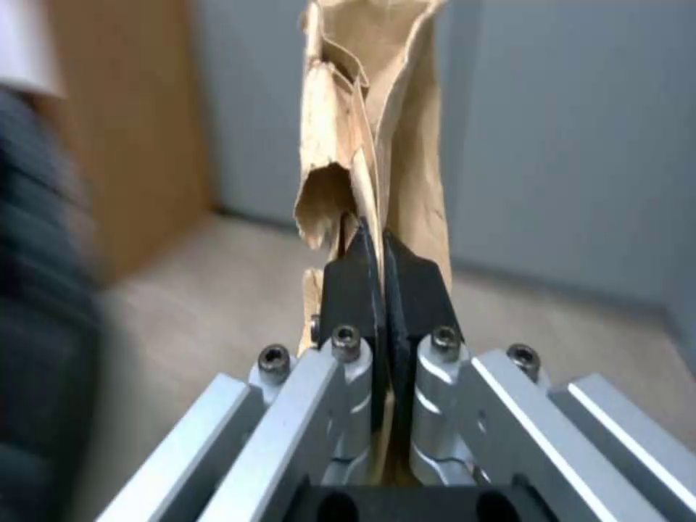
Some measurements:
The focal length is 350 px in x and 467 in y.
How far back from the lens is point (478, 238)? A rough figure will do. about 26 in
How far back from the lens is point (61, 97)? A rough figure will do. about 20 in
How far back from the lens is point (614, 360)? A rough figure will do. about 21 in
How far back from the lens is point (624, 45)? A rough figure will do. about 19 in
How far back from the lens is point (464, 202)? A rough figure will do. about 25 in
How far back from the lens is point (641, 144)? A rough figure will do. about 20 in
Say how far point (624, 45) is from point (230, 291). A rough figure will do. about 27 in
